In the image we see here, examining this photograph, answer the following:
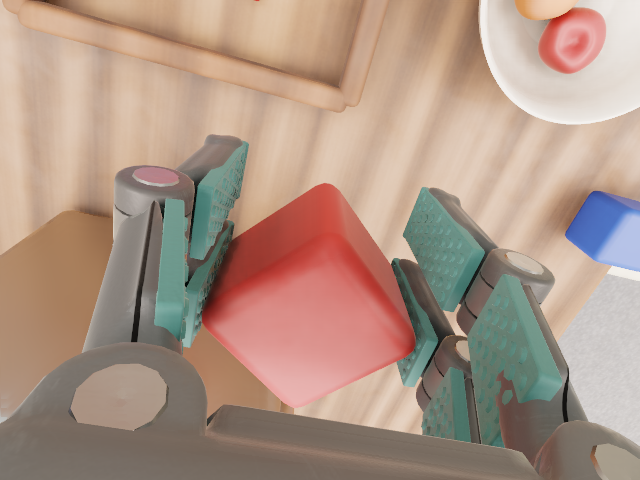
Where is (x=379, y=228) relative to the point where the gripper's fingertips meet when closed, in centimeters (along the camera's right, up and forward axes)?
(5.2, 1.3, 21.0)

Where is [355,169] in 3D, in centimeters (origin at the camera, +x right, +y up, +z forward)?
(2.9, 5.8, 31.4)

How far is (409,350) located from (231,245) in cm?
6.8

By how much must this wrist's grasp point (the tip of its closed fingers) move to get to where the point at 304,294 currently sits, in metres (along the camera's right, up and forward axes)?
(-0.004, -0.011, -0.030)

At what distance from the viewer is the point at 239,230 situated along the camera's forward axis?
338 millimetres

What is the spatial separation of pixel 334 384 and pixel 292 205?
58 mm

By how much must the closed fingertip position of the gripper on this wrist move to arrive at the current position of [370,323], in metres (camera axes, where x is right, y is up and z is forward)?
(0.014, -0.020, -0.025)

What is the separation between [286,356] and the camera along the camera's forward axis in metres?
0.109

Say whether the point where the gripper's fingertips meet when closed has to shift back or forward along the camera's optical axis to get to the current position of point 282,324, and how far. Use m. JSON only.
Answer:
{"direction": "back", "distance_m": 0.026}

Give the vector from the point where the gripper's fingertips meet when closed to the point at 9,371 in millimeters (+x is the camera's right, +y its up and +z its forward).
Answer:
(-148, -60, 54)

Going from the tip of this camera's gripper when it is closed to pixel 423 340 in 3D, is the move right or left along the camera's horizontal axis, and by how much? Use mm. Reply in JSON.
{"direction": "right", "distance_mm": 30}

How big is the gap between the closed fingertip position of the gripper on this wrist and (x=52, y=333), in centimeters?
17.1

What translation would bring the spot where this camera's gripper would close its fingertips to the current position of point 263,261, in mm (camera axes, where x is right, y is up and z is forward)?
(-16, -3, -24)

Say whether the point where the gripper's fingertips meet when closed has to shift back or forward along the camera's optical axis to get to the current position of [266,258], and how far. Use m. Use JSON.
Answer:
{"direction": "back", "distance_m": 0.024}

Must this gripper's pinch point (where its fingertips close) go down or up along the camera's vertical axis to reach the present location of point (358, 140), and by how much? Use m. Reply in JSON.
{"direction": "up", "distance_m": 0.081}

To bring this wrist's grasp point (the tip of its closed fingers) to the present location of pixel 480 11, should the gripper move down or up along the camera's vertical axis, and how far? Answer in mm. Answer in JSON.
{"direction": "up", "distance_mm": 134}

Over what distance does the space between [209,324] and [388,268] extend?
0.206 feet

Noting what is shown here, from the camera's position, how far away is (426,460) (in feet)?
0.139

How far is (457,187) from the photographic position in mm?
323

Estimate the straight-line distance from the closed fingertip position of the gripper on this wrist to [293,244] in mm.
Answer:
29
